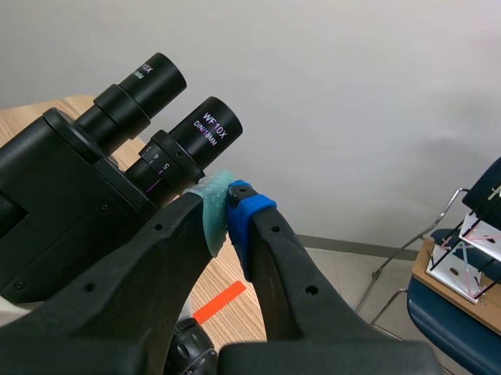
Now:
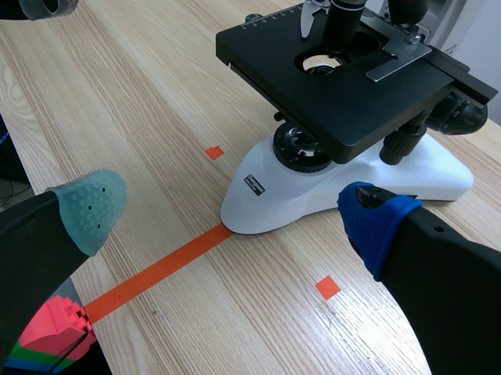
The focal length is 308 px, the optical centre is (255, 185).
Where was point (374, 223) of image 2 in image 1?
on the gripper
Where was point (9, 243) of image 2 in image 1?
on the gripper
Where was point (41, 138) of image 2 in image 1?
out of view
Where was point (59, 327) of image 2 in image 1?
out of view
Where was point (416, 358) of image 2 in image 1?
out of view
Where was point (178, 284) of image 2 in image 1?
out of view
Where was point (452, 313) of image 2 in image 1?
on the gripper
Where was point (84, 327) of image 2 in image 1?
out of view
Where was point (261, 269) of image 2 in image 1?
out of view
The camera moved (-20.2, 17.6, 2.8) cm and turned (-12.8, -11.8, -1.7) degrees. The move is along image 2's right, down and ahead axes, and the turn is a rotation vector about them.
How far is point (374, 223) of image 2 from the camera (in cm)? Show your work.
In image 1: it moves with the camera, so can't triangulate
Depth by eye: about 9.7 cm
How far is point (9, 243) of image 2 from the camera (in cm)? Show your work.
In image 1: it moves with the camera, so can't triangulate
Depth by eye: about 7.2 cm
